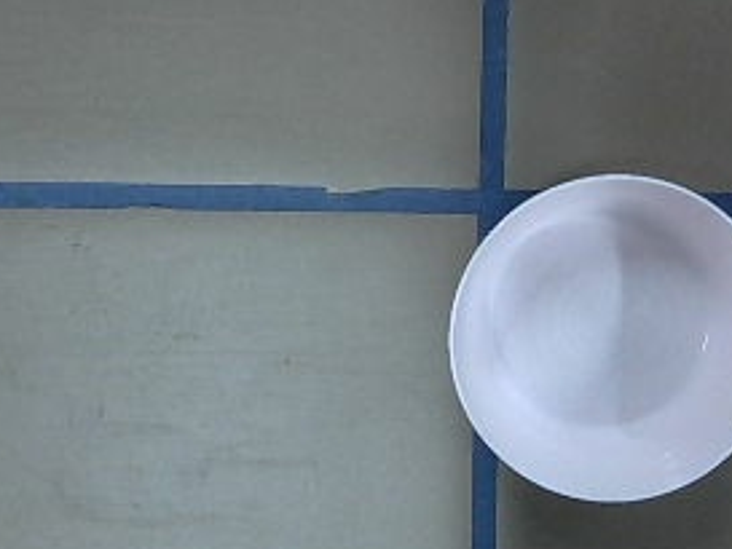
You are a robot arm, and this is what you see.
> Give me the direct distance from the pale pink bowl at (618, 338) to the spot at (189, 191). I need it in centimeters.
17.5 cm
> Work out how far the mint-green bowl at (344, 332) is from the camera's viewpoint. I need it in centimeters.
not in this picture
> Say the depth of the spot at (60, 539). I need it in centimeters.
51.6 cm
